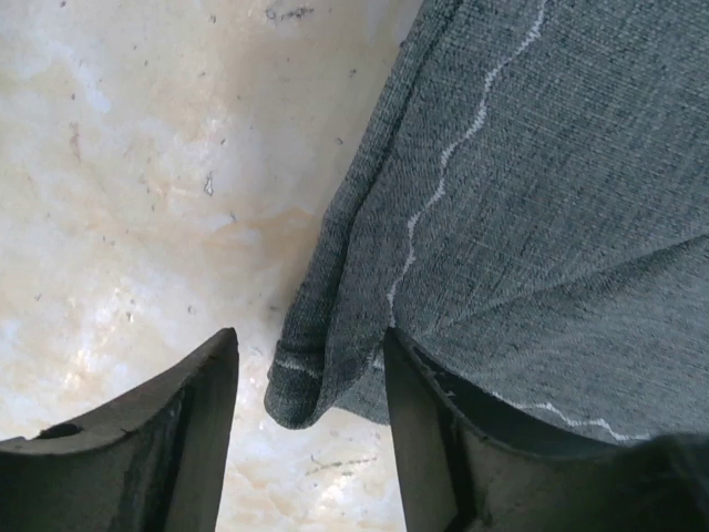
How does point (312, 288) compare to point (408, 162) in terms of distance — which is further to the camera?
point (312, 288)

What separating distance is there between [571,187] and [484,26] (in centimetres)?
5.0

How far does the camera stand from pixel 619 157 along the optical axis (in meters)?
0.13

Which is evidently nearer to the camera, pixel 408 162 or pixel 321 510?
pixel 408 162

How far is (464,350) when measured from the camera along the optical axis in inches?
6.56

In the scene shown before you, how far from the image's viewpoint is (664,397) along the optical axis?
18.6 cm

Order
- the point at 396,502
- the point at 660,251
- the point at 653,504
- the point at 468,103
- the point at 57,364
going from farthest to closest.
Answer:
the point at 396,502
the point at 57,364
the point at 660,251
the point at 468,103
the point at 653,504

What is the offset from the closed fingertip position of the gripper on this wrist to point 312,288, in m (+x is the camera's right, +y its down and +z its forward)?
(0.000, -0.014, 0.004)

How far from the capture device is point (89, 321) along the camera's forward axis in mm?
162

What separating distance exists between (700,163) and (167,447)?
14.6 centimetres

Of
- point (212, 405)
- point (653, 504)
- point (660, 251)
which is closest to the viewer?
point (653, 504)

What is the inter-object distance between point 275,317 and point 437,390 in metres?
0.08

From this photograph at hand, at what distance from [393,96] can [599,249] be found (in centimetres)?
7.6

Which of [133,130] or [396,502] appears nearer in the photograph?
[133,130]

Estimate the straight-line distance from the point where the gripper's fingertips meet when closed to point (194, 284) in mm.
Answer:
43

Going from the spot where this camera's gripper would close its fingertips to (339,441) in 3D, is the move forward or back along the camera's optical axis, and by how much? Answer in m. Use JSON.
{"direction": "forward", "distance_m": 0.049}

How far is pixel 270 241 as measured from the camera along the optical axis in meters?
0.15

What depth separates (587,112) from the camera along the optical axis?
0.13 meters

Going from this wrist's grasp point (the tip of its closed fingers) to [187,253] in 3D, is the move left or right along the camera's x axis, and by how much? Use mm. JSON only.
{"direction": "left", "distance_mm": 40}

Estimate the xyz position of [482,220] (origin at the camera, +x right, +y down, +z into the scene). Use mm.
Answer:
(37, -13, 142)

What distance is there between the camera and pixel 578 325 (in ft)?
0.53

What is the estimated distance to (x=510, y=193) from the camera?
0.14m

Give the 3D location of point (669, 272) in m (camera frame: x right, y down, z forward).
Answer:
(0.095, 0.002, 0.150)

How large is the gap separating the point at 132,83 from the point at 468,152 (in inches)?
3.60

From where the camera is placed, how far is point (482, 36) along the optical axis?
0.12 meters

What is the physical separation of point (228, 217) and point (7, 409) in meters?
0.13

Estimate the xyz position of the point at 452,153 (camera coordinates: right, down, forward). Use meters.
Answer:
(0.026, -0.030, 0.131)
